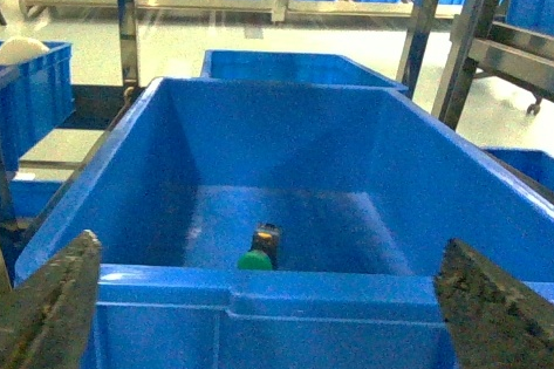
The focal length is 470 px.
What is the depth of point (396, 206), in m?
0.612
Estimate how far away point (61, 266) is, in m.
0.087
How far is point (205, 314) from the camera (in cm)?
25.1
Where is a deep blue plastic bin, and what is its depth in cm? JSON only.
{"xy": [368, 185], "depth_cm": 72.2}
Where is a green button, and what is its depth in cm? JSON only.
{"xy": [255, 259], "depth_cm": 49.0}
